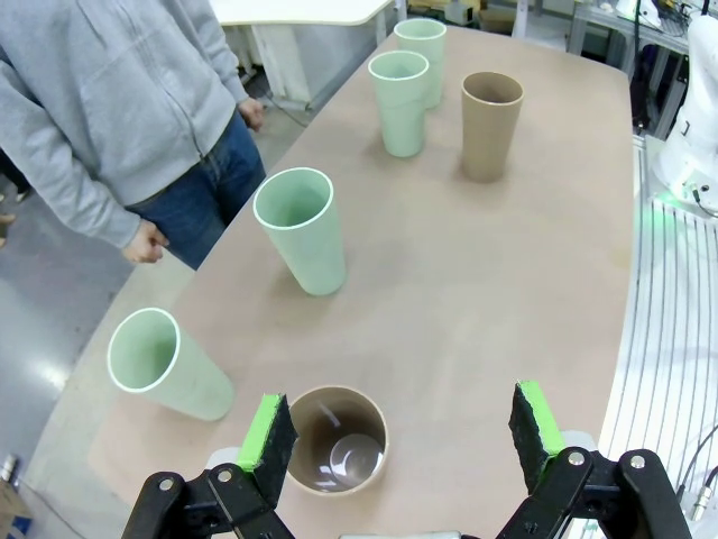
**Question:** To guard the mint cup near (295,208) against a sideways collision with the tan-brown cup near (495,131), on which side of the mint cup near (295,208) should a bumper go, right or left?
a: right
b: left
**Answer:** a

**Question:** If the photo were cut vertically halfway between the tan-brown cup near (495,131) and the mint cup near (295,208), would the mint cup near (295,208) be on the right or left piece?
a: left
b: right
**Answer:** a

